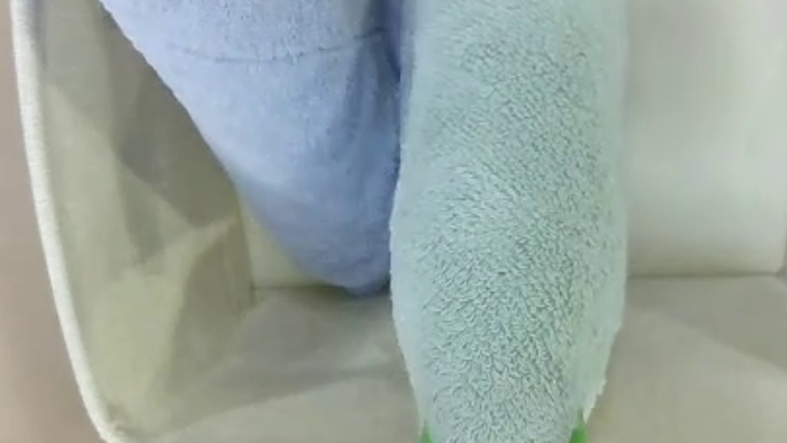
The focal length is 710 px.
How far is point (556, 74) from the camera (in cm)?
14.1
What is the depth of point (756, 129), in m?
0.29
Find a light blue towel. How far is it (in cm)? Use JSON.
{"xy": [508, 203], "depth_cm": 12.7}
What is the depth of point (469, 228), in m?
0.13
